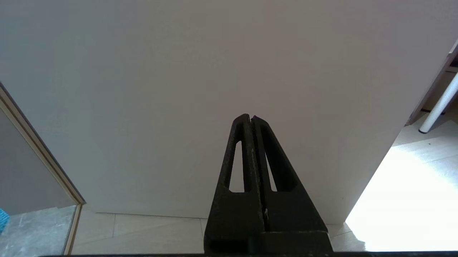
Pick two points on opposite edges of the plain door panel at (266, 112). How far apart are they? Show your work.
Actual size ~ 90.4 cm
Opposite edges: (23, 112), (410, 112)
Size in pixels = 410 - 23 = 387 px
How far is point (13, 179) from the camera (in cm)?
78.9
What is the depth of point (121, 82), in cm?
50.7
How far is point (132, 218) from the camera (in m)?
0.898
